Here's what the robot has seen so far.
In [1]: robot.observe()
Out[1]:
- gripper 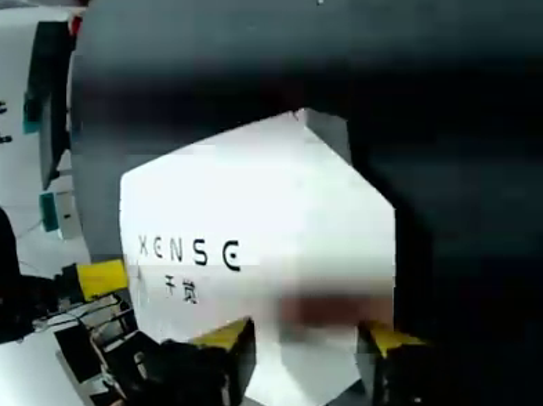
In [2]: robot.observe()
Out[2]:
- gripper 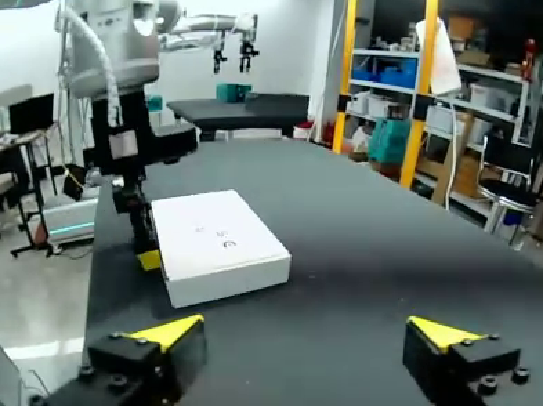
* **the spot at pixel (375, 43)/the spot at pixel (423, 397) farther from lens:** The spot at pixel (375, 43)
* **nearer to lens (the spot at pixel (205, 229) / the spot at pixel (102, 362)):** The spot at pixel (102, 362)
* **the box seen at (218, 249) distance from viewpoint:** 32.7 centimetres
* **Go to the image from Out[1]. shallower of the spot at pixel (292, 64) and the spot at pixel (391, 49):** The spot at pixel (391, 49)
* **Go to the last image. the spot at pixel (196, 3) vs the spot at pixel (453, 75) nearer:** The spot at pixel (453, 75)
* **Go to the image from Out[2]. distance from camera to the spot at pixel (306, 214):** 51.7 centimetres
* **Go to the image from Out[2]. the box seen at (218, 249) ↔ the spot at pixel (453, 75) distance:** 76.9 centimetres
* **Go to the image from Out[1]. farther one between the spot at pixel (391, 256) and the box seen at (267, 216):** The box seen at (267, 216)
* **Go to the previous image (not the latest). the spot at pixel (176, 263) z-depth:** 18.1 centimetres
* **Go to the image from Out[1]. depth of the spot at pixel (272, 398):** 14.1 centimetres
